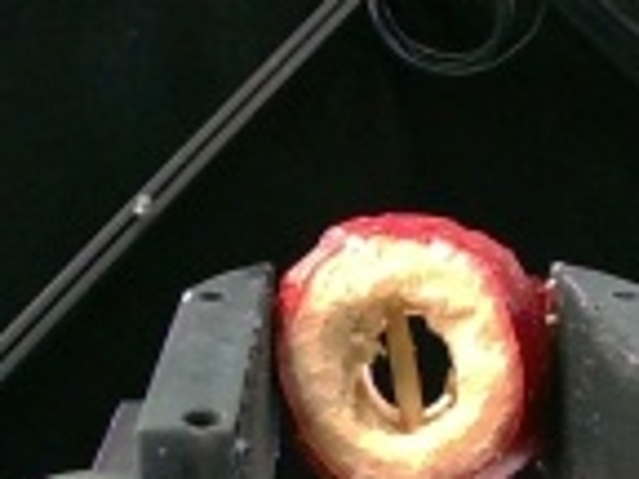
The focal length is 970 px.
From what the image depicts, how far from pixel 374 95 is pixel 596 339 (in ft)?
4.591

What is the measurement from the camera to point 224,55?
4.580 feet

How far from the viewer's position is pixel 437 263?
0.095 meters

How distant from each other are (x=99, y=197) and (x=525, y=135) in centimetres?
66.5

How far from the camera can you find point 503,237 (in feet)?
4.814

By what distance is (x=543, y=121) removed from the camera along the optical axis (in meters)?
1.535

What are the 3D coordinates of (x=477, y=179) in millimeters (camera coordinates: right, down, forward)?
(241, -90, 1481)

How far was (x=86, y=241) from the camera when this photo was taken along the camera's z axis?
128.2 cm

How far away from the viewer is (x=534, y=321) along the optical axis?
101 mm

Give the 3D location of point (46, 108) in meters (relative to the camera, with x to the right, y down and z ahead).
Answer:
(-0.366, -0.174, 1.310)

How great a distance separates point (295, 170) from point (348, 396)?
51.08 inches

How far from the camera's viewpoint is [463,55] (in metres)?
1.513

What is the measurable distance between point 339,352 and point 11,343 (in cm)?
116.7

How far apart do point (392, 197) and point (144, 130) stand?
37.2cm

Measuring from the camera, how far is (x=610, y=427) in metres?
0.085

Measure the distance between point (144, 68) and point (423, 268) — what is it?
131.2cm

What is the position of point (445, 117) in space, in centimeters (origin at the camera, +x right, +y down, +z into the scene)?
(19.5, -18.6, 149.3)

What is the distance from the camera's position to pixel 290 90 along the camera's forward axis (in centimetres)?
141.8
